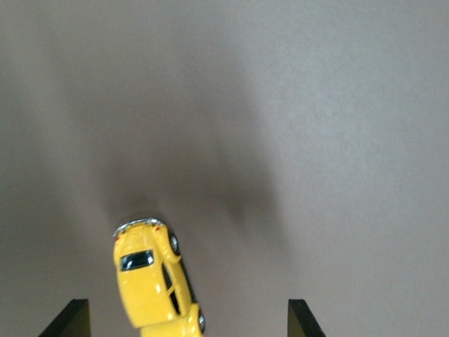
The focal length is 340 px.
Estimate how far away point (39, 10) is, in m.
0.238
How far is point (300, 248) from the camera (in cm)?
25.1
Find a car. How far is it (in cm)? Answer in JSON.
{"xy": [160, 305], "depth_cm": 23.4}
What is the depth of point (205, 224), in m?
0.256
